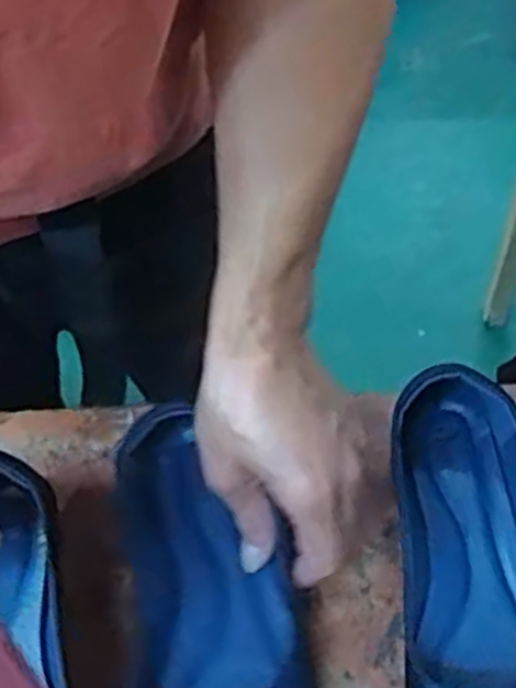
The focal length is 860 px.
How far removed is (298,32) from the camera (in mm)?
381

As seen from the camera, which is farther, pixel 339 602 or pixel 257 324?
pixel 339 602

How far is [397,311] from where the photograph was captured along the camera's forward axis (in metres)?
1.52

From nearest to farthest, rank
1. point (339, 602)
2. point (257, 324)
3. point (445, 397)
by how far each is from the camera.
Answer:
point (257, 324)
point (339, 602)
point (445, 397)

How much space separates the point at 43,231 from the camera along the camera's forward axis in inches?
19.20

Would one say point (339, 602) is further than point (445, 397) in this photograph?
No

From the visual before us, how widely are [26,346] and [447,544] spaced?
360 millimetres

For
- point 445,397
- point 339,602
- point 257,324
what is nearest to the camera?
point 257,324

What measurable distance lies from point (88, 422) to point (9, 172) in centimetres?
19.9

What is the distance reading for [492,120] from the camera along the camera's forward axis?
1.88 meters

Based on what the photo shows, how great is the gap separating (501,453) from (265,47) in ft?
0.87

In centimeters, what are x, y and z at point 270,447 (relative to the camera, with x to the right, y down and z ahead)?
(0.7, 5.3, 42.7)

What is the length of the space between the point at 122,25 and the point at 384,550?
1.022 ft

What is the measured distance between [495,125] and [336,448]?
1590 mm

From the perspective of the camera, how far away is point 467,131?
6.116 ft

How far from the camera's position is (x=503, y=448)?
1.657 feet

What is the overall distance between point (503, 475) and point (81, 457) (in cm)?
26.3

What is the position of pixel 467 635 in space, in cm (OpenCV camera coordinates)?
(11.6, 16.1, 45.1)

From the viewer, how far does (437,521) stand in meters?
0.49

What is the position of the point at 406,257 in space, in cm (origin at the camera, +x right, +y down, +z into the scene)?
(27.3, -15.1, 158.9)

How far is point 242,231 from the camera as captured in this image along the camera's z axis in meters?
0.42

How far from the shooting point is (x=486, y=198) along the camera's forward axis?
174.8cm
